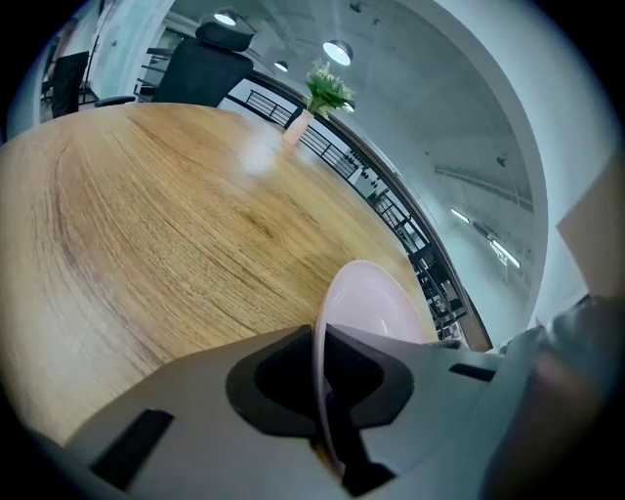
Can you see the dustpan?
no
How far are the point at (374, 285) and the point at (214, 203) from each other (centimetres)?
around 20.4 centimetres
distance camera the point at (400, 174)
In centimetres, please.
around 447.3 centimetres
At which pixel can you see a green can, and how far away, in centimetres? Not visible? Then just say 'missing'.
missing
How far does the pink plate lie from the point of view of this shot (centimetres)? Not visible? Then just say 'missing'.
around 17.3 centimetres
